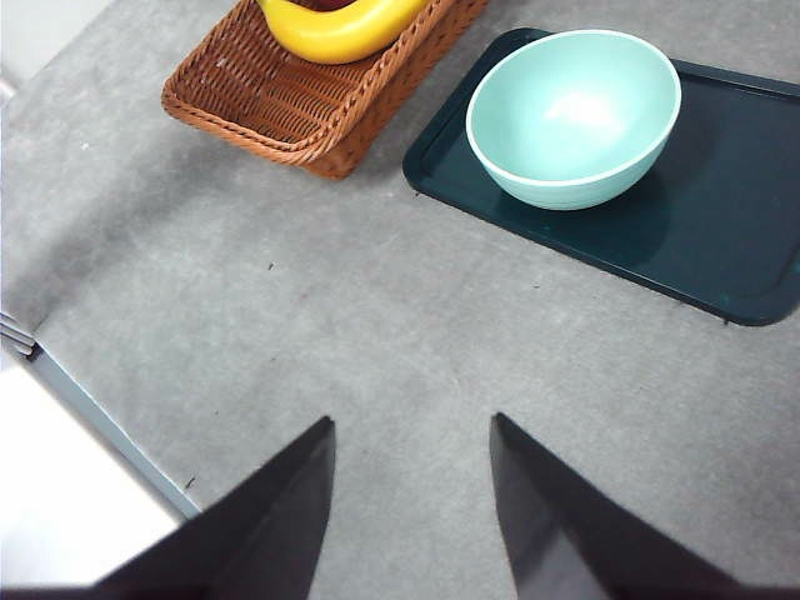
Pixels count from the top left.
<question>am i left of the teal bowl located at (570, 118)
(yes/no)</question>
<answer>Yes.</answer>
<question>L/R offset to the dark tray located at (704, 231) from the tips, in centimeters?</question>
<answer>17.1 cm to the right.</answer>
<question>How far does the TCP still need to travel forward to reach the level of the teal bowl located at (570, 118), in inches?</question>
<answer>11.7 in.</answer>
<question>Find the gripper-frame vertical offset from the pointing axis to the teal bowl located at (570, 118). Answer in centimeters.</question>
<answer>4.7 cm up.</answer>
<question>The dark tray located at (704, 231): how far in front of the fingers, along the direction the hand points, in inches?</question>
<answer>8.5 in.</answer>
